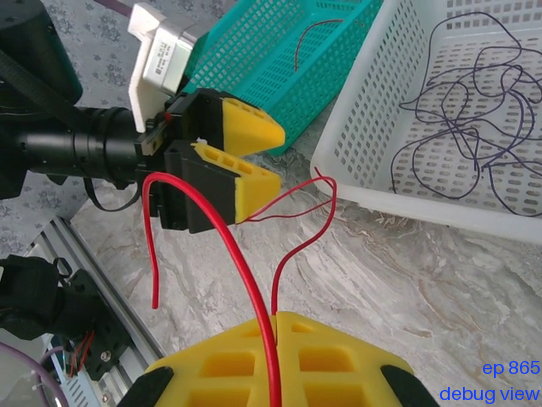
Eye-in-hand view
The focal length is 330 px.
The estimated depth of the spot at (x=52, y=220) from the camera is 0.707 m.
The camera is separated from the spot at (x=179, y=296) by 0.450 m.
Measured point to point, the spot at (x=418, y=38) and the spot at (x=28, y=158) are 0.449 m apart.
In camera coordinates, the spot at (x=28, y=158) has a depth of 0.246 m.
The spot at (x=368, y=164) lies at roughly 0.370 m from the camera.
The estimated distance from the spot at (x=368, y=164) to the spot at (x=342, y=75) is 0.176 m.
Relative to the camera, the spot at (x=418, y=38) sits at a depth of 0.423 m.
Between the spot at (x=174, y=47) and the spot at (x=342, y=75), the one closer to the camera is the spot at (x=174, y=47).
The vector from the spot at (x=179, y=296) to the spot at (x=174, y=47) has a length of 0.341 m.
